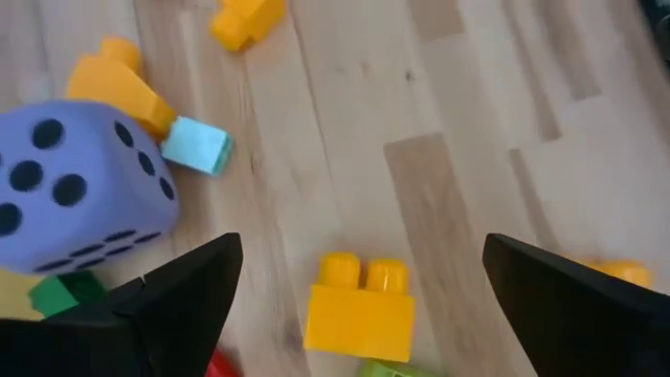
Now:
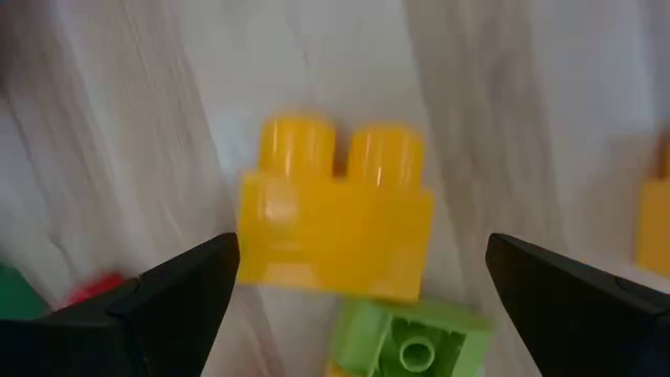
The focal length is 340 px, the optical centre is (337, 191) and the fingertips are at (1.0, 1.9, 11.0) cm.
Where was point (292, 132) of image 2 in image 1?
[337, 264]
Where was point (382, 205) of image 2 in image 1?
[387, 303]
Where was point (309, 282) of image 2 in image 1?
[345, 348]
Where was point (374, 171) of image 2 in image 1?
[382, 283]
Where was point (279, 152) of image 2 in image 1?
[330, 274]
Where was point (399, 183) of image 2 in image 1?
[395, 291]
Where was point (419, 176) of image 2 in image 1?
[407, 287]
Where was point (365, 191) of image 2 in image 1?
[377, 295]
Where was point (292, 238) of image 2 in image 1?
[337, 321]
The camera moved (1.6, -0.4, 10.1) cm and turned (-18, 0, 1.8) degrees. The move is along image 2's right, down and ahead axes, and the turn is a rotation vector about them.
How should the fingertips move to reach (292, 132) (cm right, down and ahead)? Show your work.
Same point in image 1: (337, 264)
Lens distortion: small
Corrected for the turn = (337, 264) rotated by (18, 0, -1.8) degrees = (338, 156)
Parallax in x = 338 - 292 = 46 px
Pixels from centre = 338 - 337 = 1 px
Depth = (focal length * move right - pixels from centre * move ahead) / parallax = (340 * 1.6 - 1 * 10.1) / 46 = (544 - 10.1) / 46 = 533.9 / 46 = 11.6 cm
Right of the camera = (x - centre x) * depth / focal length = (292 - 337) * 11.6 / 340 = -1.5 cm
Down from the camera = (y - centre y) * depth / focal length = (132 - 191) * 11.6 / 340 = -2.0 cm
From the fingertips = (right, down, depth) - fingertips = (-1.5, -2.0, 11.6) - (1.0, 1.9, 11.0) = (-2.5, -3.9, 0.6) cm
Between the fingers? no
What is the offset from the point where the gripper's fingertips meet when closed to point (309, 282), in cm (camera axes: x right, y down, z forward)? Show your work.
Same point in image 1: (345, 348)
Lens distortion: small
Corrected for the turn = (345, 348) rotated by (18, 0, -1.8) degrees = (347, 231)
Parallax in y = 231 - 282 = -51 px
Pixels from centre = 231 - 191 = 40 px
Depth = (focal length * move down - pixels from centre * move ahead) / parallax = (340 * (-0.4) - 40 * 10.1) / (-51) = (-136 - 404) / (-51) = -540 / (-51) = 10.6 cm
Right of the camera = (x - centre x) * depth / focal length = (309 - 337) * 10.6 / 340 = -0.9 cm
Down from the camera = (y - centre y) * depth / focal length = (282 - 191) * 10.6 / 340 = 2.8 cm
From the fingertips = (right, down, depth) - fingertips = (-0.9, 2.8, 10.6) - (1.0, 1.9, 11.0) = (-1.9, 0.9, -0.4) cm
Between the fingers? yes
